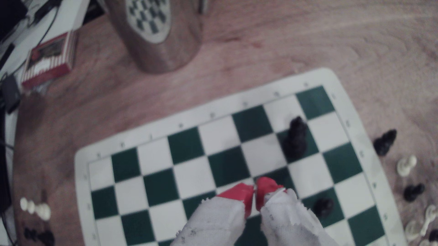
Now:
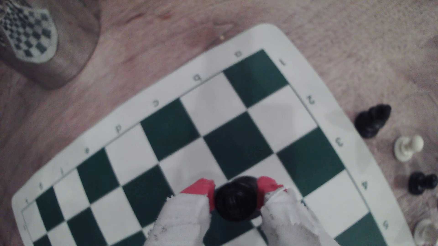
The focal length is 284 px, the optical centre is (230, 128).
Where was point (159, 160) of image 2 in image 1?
[241, 144]
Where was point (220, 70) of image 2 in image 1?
[292, 92]
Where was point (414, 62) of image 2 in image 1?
[421, 112]
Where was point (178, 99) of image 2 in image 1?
[261, 105]
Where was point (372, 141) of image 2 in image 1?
[383, 158]
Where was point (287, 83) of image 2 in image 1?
[334, 110]
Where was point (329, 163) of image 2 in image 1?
[353, 166]
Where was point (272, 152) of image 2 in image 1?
[319, 152]
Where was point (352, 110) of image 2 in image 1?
[372, 135]
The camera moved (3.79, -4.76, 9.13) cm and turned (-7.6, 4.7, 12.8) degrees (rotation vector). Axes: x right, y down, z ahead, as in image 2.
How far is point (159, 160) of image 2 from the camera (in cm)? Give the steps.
In image 1: (241, 144)
Lens distortion: small
Corrected for the turn = (241, 144) rotated by (7.6, -4.7, -12.8) degrees = (217, 106)
Disparity in x = 217 − 159 = 58 px
Pixels from centre = 217 − 230 = -13 px
Depth = (focal length × move right − pixels from centre × move ahead) / disparity = (284 × 3.79 − (-13) × 9.13) / 58 = (1076.36 − (-118.69)) / 58 = 1195.05 / 58 = 20.6 cm
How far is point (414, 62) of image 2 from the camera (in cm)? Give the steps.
In image 1: (421, 112)
Lens distortion: too large to triangulate
Depth ≈ 19.2 cm
